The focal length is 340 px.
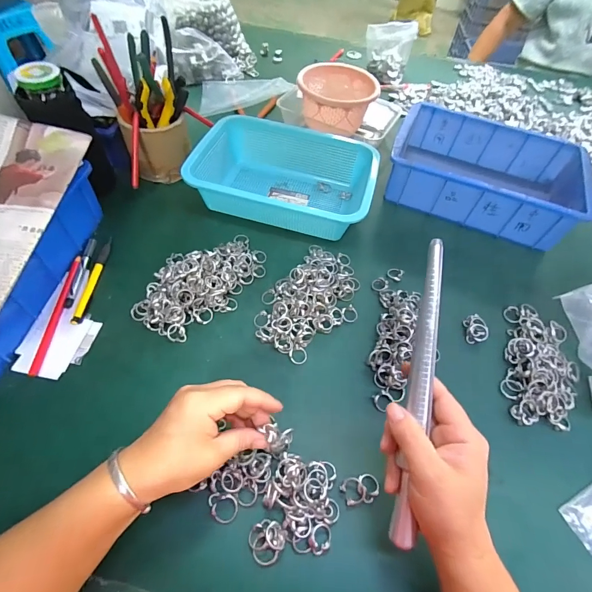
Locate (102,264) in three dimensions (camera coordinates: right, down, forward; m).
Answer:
(-0.262, -0.042, 0.457)

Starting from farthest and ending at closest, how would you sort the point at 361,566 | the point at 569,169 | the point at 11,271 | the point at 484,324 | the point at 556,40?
the point at 556,40 → the point at 569,169 → the point at 484,324 → the point at 11,271 → the point at 361,566

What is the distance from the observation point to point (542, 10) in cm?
100.3

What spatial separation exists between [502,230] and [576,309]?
20.1cm

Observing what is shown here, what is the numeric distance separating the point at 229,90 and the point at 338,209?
0.403 metres

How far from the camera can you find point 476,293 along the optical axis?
1.629ft

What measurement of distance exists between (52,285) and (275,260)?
0.938 ft

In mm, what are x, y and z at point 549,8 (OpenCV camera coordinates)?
(741, -838, 989)

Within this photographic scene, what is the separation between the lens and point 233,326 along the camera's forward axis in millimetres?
425

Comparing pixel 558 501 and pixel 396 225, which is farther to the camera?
pixel 396 225

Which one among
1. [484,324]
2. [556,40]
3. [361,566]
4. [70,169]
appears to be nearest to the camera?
[361,566]

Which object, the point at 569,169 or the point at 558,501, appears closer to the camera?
the point at 558,501

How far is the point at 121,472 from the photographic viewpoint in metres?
0.251

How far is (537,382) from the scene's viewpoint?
39.0cm

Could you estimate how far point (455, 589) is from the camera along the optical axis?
0.235 meters

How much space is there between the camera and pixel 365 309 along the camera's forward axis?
1.476 feet

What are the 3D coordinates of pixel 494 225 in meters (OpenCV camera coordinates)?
(0.317, -0.113, 0.540)

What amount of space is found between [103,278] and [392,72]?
2.559 feet

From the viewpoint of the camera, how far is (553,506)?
33.5 centimetres

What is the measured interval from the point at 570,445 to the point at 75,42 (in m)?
0.850

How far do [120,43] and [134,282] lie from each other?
36.2 cm

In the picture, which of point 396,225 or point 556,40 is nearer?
point 396,225

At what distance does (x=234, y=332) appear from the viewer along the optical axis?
0.421 meters
